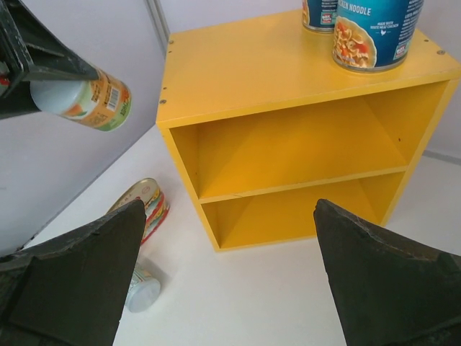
Prompt: What distance lies between the small can located at column 319, row 12 and the tips of the gripper?
Response: around 352 millimeters

Prompt: How far forward must the end effector still travel before its fingertips draw level with the blue can located at column 373, row 30?
Response: around 211 millimeters

Prompt: Relative to where the hand is now, is the blue can located at column 373, row 30 left or right?
Response: right

